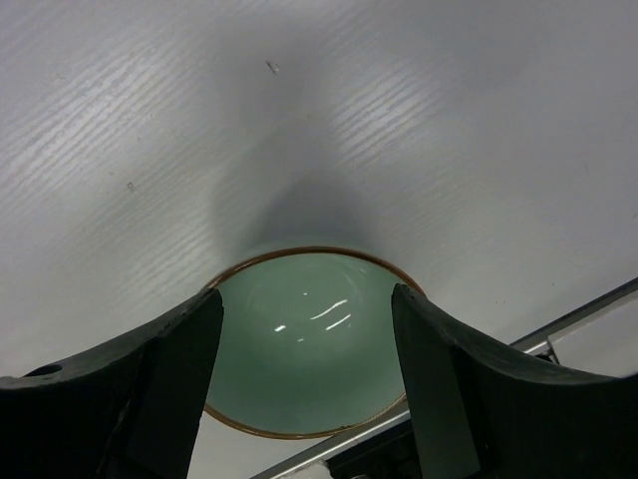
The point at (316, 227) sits 21.8 cm from the camera.
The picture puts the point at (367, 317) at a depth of 21.7 cm.
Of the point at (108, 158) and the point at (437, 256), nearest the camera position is the point at (108, 158).
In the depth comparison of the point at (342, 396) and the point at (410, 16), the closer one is the point at (410, 16).
